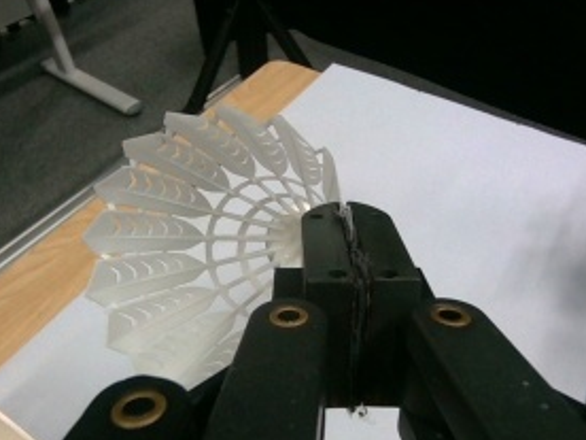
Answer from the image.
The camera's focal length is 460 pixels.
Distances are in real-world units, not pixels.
What distance separates point (x=514, y=158) from point (x=207, y=35)? I get 1.303 metres.
What depth would a depth sensor at the camera report for point (x=514, y=158)? Maybe 0.504 metres.
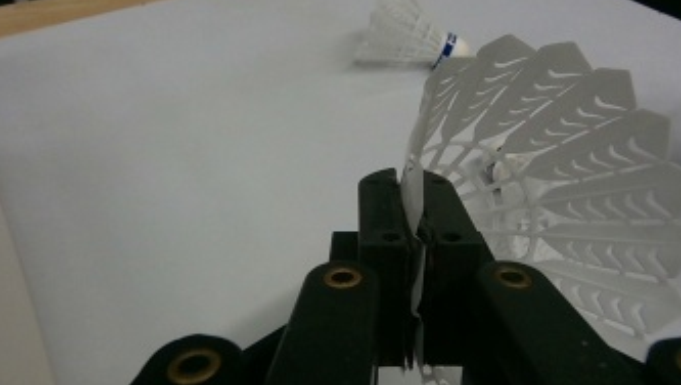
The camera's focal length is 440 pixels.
What distance separates the white shuttlecock at pixel (x=559, y=152) from point (x=657, y=183)? I get 0.031 metres.
What depth would a depth sensor at the camera report for the white shuttlecock at pixel (x=559, y=152)? Maybe 0.148 metres.
